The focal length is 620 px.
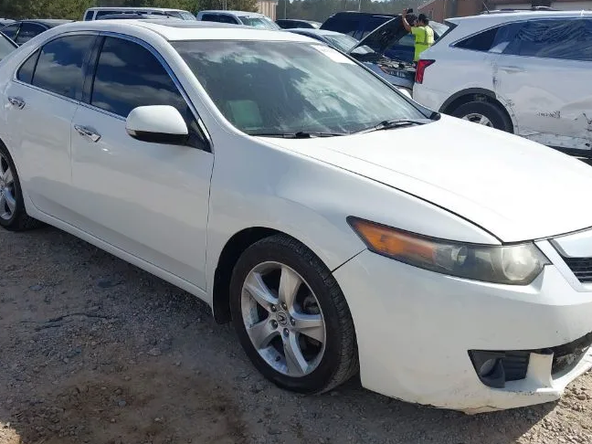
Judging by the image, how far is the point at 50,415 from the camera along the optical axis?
2688mm

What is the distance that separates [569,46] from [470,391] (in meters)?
5.60

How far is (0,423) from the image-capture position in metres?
2.62

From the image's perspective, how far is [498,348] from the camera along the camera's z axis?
228cm

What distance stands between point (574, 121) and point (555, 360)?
16.2 feet

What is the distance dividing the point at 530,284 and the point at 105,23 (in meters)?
2.99

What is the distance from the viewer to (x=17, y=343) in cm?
323

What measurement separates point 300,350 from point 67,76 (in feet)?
7.94

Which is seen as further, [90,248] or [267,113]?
[90,248]

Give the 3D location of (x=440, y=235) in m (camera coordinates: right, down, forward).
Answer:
(0.54, 0.05, 2.30)

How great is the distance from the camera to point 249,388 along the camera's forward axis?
2.91 meters

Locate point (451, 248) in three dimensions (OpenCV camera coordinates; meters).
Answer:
(0.58, 0.10, 2.30)

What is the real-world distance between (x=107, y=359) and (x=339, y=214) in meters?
1.49

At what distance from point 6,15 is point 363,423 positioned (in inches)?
1802

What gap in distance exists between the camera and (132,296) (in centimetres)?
380

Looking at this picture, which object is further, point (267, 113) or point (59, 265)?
point (59, 265)

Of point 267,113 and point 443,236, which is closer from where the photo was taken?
point 443,236

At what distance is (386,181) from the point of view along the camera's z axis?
2.53 m

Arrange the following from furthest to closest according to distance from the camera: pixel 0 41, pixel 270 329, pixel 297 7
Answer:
pixel 297 7 → pixel 0 41 → pixel 270 329

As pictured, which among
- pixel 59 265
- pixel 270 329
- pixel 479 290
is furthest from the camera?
pixel 59 265

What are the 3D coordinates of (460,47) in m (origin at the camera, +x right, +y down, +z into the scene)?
(1.96, -2.08, 7.35)

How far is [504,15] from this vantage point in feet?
23.7

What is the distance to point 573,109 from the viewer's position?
21.7 ft
